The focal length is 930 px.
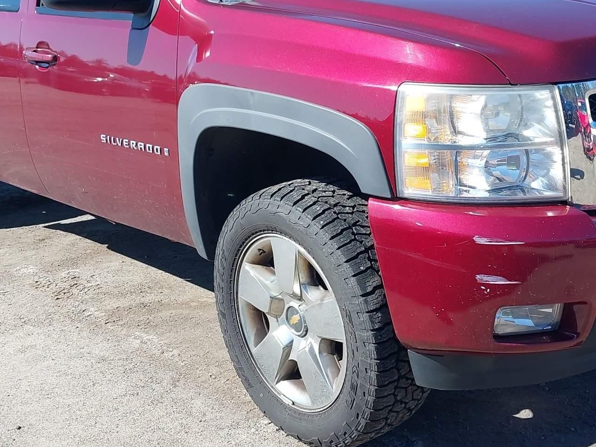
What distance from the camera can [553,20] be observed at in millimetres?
2654

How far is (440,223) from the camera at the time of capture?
8.23 feet

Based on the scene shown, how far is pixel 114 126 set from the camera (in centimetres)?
379

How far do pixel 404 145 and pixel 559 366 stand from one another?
77 cm

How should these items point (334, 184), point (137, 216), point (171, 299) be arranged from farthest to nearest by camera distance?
point (171, 299) → point (137, 216) → point (334, 184)

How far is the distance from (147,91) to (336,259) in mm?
1199

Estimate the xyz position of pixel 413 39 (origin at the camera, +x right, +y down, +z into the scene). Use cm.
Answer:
(33, -52, 258)

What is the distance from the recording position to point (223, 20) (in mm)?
3207

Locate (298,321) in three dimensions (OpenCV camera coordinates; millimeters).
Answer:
(1, 322, 3104)

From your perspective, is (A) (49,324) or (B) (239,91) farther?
(A) (49,324)

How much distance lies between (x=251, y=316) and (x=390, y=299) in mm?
774

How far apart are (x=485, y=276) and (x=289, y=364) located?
98 centimetres

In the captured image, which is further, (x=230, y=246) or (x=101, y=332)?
(x=101, y=332)

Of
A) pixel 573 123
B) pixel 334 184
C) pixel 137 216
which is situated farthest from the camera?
pixel 137 216

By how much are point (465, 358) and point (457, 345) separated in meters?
0.07

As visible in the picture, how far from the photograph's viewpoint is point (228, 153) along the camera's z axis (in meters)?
3.48

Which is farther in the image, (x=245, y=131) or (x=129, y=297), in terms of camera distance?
(x=129, y=297)

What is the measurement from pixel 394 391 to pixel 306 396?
1.32ft

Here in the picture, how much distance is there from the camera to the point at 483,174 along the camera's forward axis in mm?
2508

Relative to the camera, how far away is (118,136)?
12.5ft

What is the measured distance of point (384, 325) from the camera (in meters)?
2.77

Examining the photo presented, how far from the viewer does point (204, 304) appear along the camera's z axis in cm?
458

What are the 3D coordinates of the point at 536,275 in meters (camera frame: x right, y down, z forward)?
(0.64, 0.14, 2.45)
